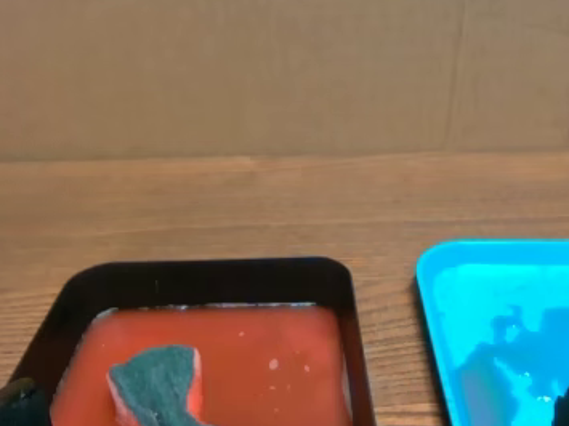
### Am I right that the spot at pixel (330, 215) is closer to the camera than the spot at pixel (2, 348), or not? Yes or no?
no

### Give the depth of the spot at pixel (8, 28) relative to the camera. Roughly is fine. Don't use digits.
five hundred seventy millimetres

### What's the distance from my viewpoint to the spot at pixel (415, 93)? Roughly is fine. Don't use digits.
five hundred eighty-five millimetres

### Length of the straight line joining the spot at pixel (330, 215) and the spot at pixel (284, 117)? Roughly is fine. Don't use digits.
one hundred sixty-five millimetres

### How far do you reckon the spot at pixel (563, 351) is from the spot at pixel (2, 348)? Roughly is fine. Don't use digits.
three hundred sixty-six millimetres

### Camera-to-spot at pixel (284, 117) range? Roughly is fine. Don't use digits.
six hundred four millimetres

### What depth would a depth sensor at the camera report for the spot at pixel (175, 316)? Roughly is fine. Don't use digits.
three hundred sixty-five millimetres

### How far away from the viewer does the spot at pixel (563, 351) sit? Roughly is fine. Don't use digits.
three hundred nineteen millimetres

